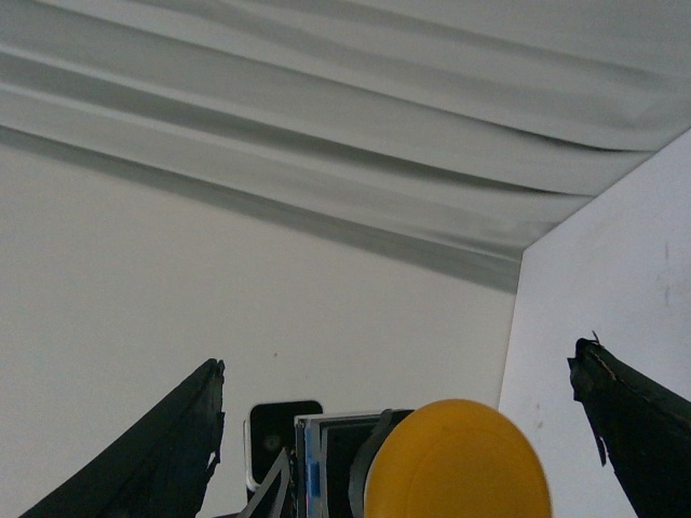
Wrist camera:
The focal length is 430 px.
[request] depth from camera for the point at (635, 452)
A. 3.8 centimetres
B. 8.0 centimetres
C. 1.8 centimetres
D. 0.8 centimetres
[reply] B
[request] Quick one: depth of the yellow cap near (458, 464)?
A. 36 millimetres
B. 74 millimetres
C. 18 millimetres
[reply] B
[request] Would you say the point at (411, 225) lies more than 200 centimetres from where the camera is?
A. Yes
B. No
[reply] B
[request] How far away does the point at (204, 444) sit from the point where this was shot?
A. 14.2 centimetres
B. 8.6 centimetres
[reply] B
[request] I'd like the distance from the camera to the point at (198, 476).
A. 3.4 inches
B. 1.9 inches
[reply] A
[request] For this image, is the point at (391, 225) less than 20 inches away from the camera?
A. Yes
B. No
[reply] B
